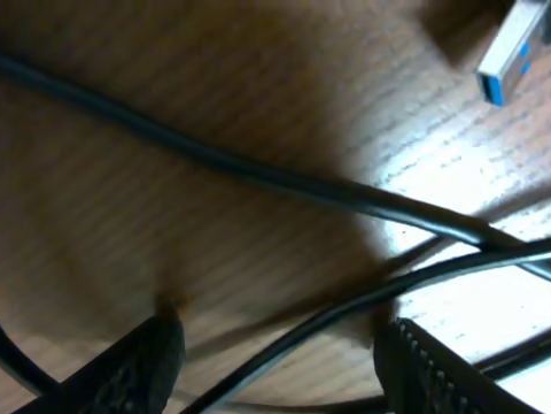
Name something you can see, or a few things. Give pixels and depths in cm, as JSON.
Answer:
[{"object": "blue insert", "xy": [496, 90], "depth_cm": 6.0}]

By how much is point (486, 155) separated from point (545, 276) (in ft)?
0.11

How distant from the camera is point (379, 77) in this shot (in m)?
0.07

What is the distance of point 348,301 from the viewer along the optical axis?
9.0cm

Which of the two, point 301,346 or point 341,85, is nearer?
point 341,85

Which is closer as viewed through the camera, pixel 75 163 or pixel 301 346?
pixel 75 163

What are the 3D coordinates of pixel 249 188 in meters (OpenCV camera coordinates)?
(-0.006, -0.004, 0.080)

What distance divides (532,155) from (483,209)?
15 millimetres

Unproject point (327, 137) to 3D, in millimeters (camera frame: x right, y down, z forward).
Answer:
(11, -14, 76)

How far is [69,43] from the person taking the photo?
0.223 feet

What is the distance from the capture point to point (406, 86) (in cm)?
7.2

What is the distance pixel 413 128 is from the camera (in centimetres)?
7.5

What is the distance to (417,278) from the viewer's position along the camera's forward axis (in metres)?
0.09

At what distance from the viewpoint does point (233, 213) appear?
0.08 meters

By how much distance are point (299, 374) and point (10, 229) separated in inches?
3.19

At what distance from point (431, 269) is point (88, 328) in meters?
0.09

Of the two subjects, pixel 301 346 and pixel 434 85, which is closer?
pixel 434 85

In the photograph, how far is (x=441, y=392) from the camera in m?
0.07
